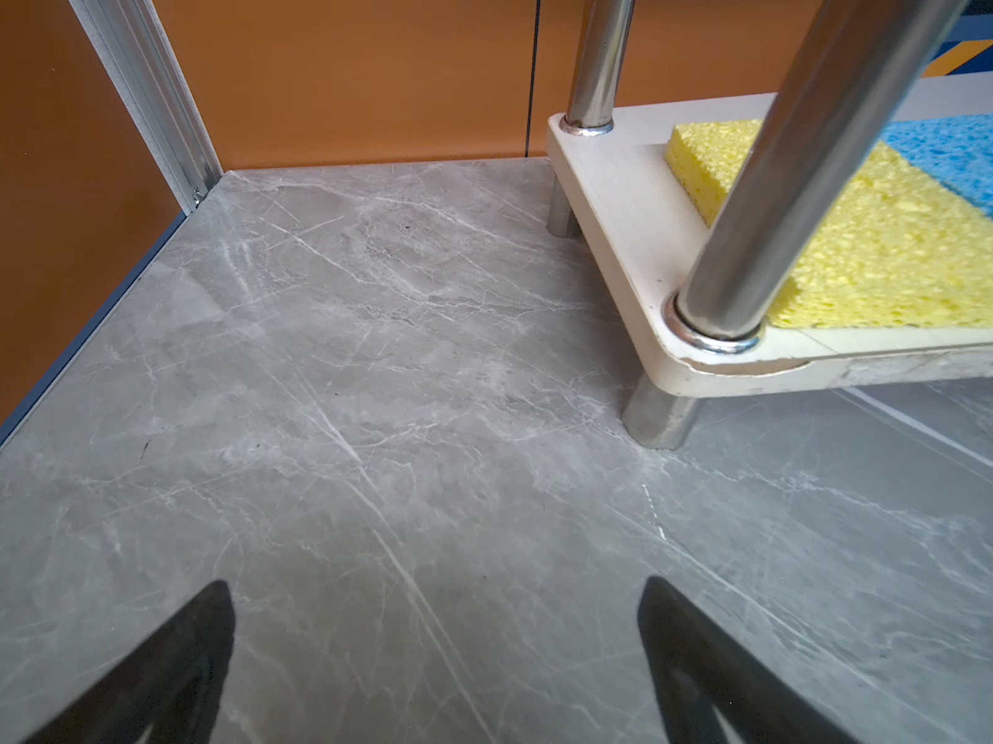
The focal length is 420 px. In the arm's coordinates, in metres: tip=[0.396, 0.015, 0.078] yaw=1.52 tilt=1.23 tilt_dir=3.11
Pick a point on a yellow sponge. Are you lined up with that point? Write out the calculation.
Yellow sponge: pixel (905, 259)
Going straight down, the gripper lands at: (445, 667)
Offset right in the image: about 0.150 m
Offset up in the image: about 0.082 m
Image right, in the arm's axes = (cos(yaw), sin(yaw)) = (cos(1.52), sin(1.52)) = (0.051, 0.999)
Image up, in the arm's axes = (-sin(yaw), cos(yaw)) = (-0.999, 0.051)
Move = offset right * image right + offset up * image up = 0.150 * (0.051, 0.999) + 0.082 * (-0.999, 0.051) = (-0.074, 0.154) m
Goal = tip + move = (0.396, 0.015) + (-0.074, 0.154) = (0.322, 0.169) m
Distance to move = sqrt((-0.074)^2 + 0.154^2) = 0.171 m
Lined up (within 0.02 m)? 0.171 >= 0.02, so no
